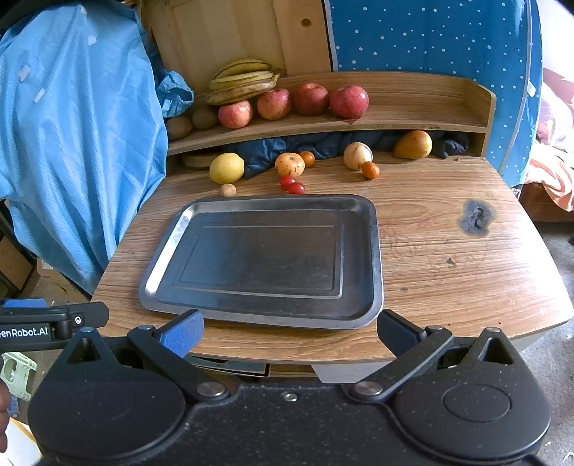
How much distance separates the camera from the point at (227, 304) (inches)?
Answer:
~12 inches.
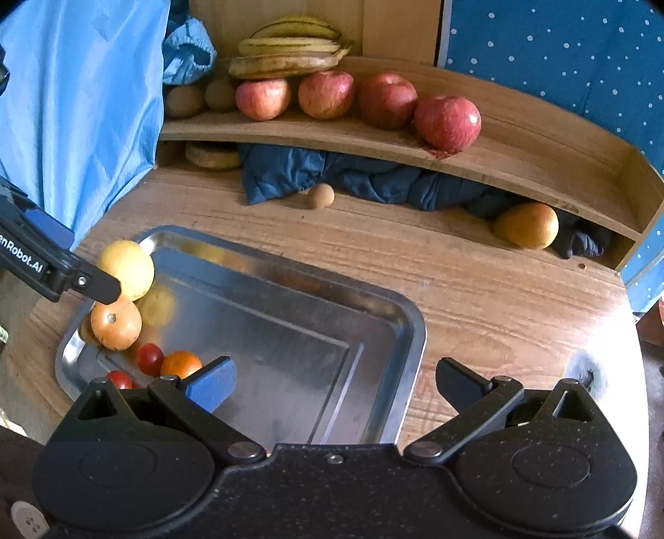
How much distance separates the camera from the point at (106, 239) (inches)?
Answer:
~12 inches.
